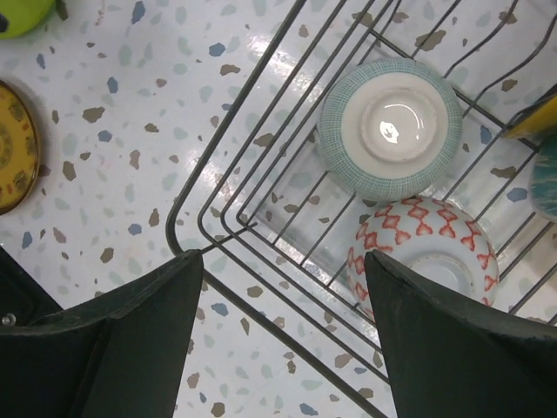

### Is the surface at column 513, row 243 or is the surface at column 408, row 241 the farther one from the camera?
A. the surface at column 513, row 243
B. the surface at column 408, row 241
A.

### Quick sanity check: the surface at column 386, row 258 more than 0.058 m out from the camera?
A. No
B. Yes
B.

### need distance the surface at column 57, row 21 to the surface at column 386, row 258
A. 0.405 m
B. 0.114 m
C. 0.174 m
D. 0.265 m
A.

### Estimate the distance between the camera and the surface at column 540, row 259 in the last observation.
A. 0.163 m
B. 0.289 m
B.

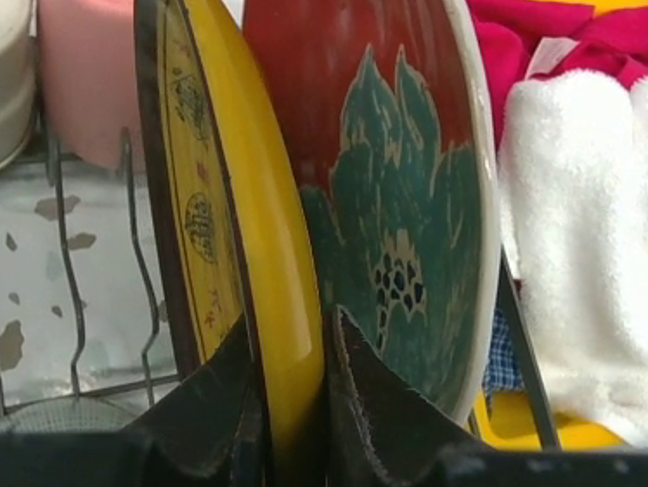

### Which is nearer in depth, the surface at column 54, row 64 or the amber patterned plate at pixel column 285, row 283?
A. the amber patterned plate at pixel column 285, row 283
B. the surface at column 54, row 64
A.

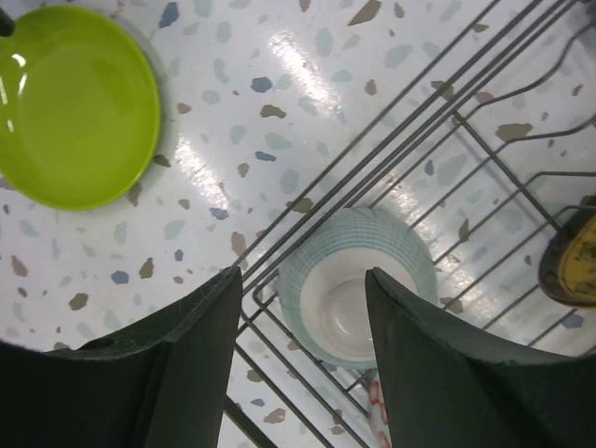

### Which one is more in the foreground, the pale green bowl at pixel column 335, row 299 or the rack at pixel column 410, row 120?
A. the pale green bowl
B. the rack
A.

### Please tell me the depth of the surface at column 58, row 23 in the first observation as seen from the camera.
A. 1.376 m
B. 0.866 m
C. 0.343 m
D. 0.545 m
C.

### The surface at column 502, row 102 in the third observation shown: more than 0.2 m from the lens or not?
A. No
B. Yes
B.

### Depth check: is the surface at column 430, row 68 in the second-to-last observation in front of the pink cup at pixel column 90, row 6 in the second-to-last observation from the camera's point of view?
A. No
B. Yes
B.

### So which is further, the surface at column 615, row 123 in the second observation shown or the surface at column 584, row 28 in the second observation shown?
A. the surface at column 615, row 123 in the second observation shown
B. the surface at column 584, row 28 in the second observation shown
B.

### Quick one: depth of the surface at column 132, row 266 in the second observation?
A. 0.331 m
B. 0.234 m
A.

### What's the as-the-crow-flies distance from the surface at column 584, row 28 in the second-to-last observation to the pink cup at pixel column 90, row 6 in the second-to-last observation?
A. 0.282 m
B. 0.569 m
A.

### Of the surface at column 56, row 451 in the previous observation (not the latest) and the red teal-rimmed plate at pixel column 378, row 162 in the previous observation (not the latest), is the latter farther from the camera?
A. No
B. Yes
B.

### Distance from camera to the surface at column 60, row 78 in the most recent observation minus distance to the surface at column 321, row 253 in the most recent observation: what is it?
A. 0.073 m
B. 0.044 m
A.

